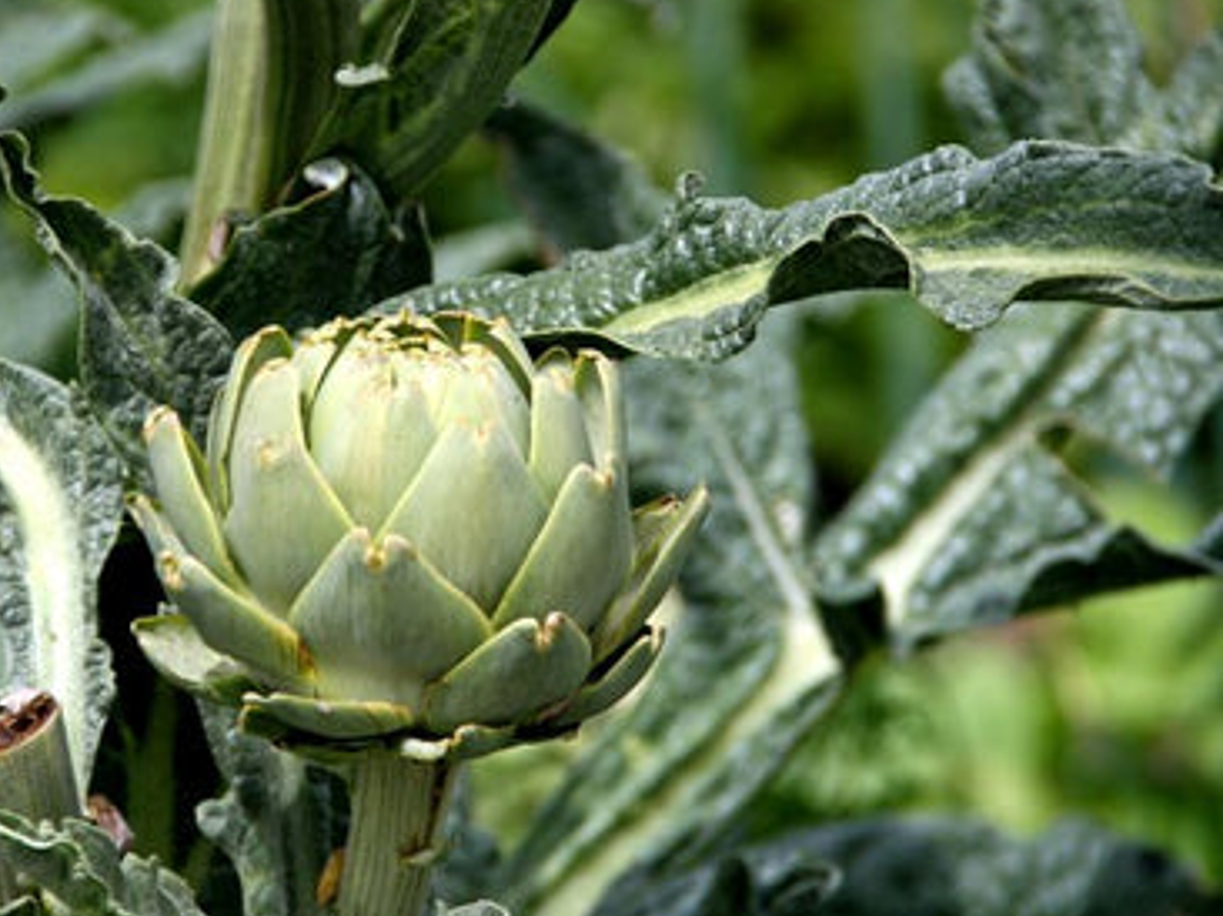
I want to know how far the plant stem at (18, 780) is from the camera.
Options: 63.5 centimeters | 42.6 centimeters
63.5 centimeters
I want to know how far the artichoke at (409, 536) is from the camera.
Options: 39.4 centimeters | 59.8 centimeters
59.8 centimeters
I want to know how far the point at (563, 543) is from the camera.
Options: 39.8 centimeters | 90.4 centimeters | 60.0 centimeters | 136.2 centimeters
60.0 centimeters
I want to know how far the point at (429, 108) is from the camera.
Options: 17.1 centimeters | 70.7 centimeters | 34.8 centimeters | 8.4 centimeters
70.7 centimeters
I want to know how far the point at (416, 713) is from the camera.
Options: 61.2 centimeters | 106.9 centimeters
61.2 centimeters
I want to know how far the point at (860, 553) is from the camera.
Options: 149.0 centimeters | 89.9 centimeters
89.9 centimeters
